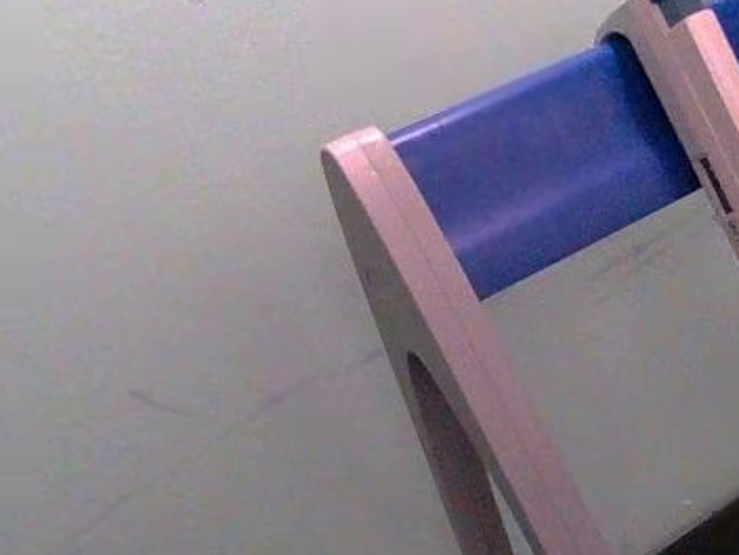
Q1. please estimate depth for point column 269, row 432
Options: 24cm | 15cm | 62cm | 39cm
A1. 39cm

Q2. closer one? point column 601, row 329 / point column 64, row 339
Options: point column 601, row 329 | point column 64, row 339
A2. point column 64, row 339

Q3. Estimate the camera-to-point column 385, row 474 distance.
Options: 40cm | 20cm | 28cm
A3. 40cm

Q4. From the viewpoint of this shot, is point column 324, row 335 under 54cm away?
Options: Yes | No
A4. Yes

